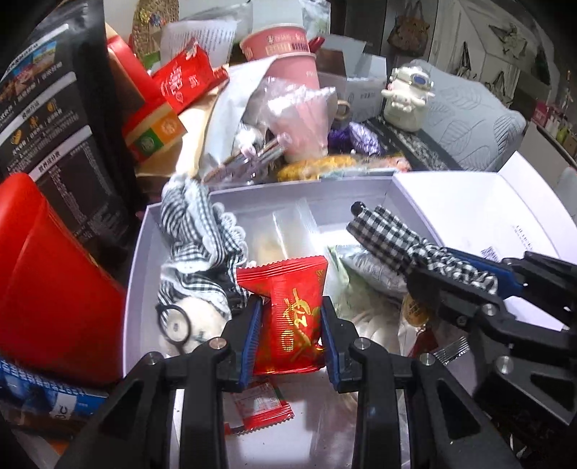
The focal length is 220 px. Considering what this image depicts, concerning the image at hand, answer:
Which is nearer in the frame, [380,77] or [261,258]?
[261,258]

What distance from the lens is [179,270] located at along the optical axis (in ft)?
0.36

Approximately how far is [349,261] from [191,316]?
0.12 m

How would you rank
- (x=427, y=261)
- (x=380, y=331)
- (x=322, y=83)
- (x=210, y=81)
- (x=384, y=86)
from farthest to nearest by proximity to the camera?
(x=384, y=86), (x=322, y=83), (x=210, y=81), (x=380, y=331), (x=427, y=261)

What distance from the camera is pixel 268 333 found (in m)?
0.10

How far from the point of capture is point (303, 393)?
126mm

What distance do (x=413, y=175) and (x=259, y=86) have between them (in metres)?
0.17

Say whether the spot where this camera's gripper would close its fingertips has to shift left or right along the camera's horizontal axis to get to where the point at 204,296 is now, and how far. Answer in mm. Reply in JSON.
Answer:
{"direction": "left", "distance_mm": 41}

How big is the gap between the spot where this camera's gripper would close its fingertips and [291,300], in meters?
0.03

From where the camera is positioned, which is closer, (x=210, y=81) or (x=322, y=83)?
(x=210, y=81)

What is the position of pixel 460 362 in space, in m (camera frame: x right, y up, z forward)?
(0.136, -0.093, 0.115)

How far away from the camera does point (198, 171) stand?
0.585ft

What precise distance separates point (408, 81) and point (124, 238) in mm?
544

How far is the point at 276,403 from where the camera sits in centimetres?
11.7

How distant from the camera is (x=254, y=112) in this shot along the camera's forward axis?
173 millimetres

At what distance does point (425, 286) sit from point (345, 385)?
61 millimetres

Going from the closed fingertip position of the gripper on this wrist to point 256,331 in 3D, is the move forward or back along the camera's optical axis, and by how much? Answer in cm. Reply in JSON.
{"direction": "back", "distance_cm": 3.8}

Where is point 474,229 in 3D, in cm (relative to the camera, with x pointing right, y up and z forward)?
(16.3, 1.3, 14.2)

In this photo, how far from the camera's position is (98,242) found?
14.3 cm

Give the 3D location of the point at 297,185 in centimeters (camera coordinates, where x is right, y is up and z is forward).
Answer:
(0.8, 4.6, 17.2)

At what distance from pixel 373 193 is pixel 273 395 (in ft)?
0.61

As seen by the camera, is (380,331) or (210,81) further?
(210,81)

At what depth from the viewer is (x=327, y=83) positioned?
305 millimetres

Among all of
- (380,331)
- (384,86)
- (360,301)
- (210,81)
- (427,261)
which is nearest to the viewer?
(427,261)

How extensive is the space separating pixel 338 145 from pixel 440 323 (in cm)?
30.1

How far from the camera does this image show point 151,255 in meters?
0.15

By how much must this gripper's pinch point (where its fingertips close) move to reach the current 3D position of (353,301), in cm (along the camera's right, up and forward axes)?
(5.0, -0.8, 2.7)
